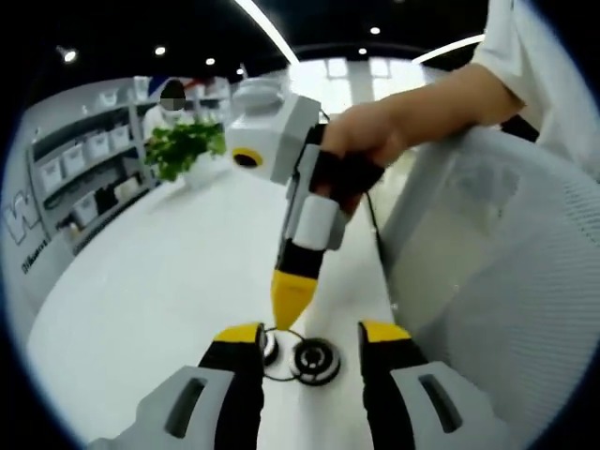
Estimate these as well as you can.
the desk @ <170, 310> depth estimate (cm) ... 21.2
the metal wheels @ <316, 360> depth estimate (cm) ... 13.6
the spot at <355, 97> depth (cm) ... 386.1
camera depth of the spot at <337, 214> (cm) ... 13.9
